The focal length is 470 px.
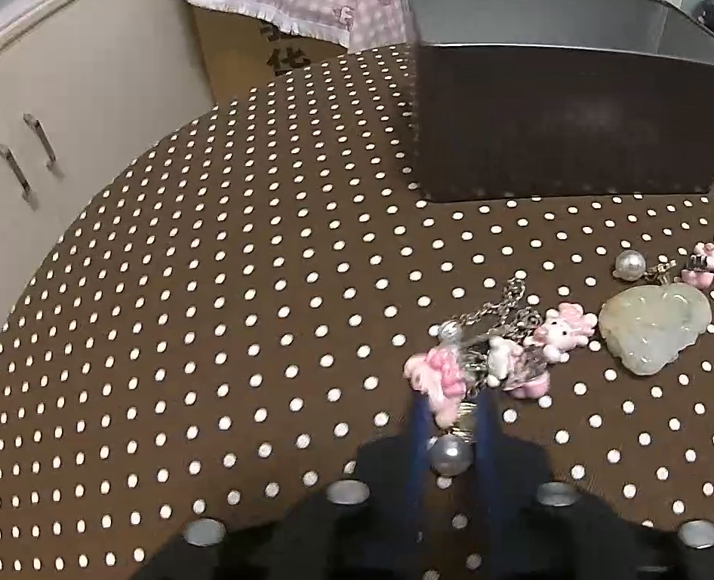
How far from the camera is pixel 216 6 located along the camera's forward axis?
2.491ft

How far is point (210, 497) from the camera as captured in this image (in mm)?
122

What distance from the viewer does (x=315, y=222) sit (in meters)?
0.187

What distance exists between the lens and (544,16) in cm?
19.6

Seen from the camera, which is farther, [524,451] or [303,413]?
[303,413]

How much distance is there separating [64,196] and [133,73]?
0.273m

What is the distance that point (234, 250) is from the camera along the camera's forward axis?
183 mm

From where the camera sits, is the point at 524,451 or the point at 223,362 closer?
the point at 524,451

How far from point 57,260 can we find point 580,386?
23.3 centimetres

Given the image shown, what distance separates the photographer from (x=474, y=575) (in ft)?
0.326

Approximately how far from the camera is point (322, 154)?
0.217 metres

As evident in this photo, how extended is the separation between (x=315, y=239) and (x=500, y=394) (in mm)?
92

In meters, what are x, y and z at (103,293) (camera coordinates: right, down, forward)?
(-0.110, 0.001, 0.179)

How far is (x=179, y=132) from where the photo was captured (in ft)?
0.826

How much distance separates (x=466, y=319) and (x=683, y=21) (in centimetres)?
19.2

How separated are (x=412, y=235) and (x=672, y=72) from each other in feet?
0.388

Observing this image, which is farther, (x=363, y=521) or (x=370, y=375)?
(x=370, y=375)

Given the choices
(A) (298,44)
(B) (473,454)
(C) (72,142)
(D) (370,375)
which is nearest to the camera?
(B) (473,454)

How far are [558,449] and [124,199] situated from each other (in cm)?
22.5

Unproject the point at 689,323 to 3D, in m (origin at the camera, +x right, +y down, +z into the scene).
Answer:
(0.108, 0.011, 0.124)

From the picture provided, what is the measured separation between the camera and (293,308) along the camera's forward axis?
160mm

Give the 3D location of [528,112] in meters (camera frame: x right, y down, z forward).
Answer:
(0.059, -0.064, 0.149)

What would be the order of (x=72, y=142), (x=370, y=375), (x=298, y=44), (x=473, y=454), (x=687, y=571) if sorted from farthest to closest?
1. (x=298, y=44)
2. (x=72, y=142)
3. (x=370, y=375)
4. (x=473, y=454)
5. (x=687, y=571)
